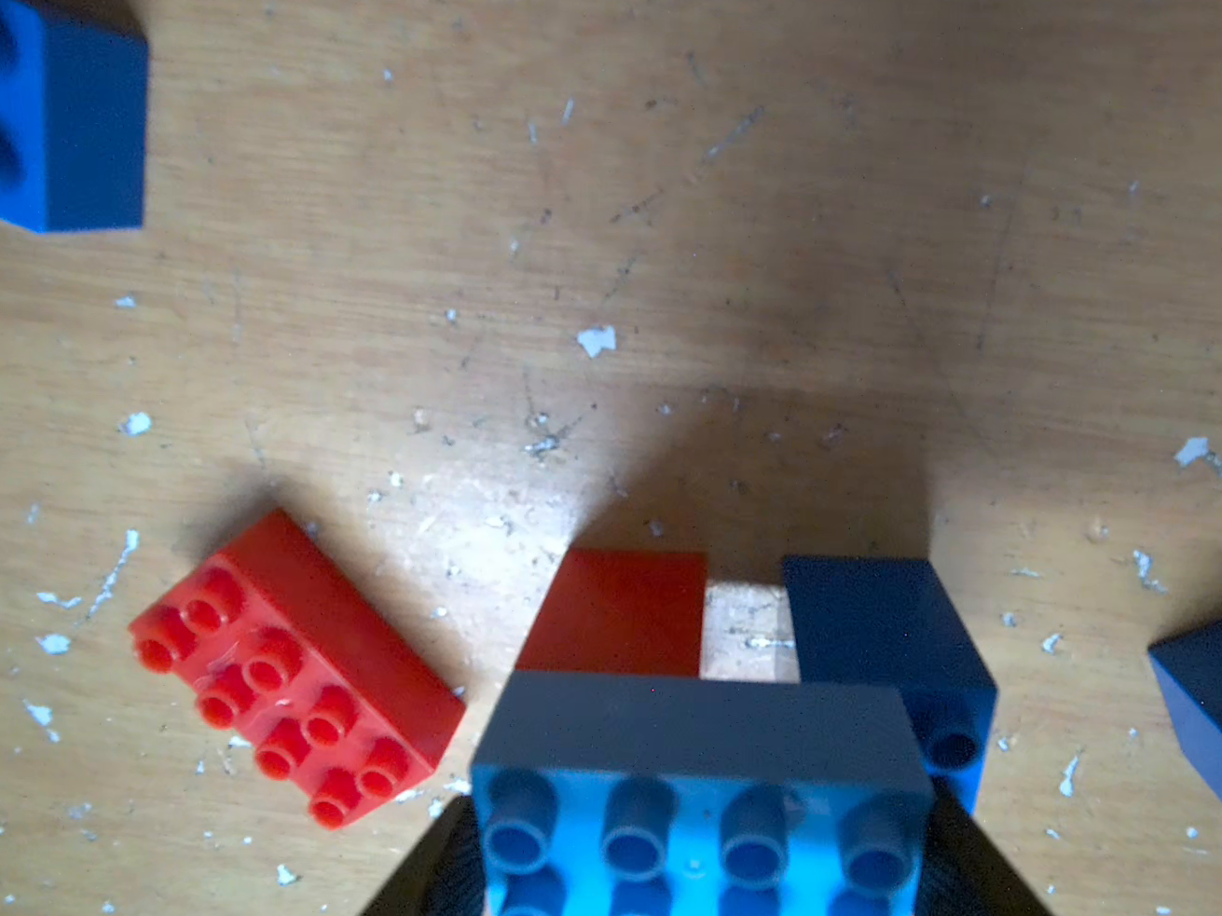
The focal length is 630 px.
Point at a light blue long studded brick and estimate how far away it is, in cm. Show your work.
Pixel: (686, 811)
Opposite edges: (477, 809), (924, 835)
Size in the image = √((924 - 477)² + (835 - 809)²) = 448 px
True size ≈ 5.5 cm
Depth = focal length × true size / size in the image = 630 × 5.5 / 448 = 7.7 cm
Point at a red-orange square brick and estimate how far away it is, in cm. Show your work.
Pixel: (301, 671)
Opposite edges: (196, 569), (401, 790)
Size in the image = √((401 - 196)² + (790 - 569)²) = 301 px
True size ≈ 6.0 cm
Depth = focal length × true size / size in the image = 630 × 6.0 / 301 = 12.6 cm
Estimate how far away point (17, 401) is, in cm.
13.5
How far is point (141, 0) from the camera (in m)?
0.107
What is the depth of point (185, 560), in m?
0.147
